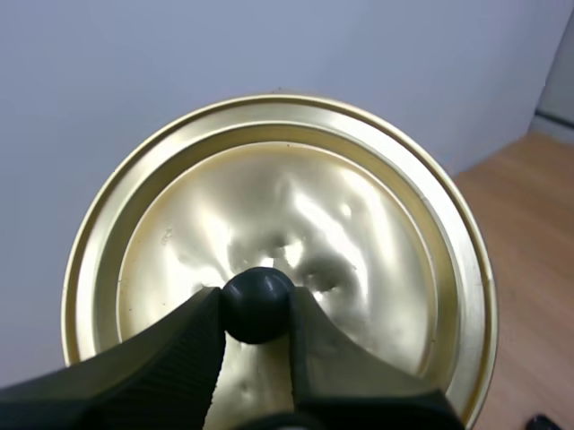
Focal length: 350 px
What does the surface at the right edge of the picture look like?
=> Brown, like wood
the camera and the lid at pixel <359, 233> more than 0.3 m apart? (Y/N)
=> N
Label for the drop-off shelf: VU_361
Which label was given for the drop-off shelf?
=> VU_361
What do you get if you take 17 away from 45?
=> 28
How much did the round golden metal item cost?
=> The photo can't tell me that.
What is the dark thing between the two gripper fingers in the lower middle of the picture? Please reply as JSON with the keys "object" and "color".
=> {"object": "round knob", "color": "black"}
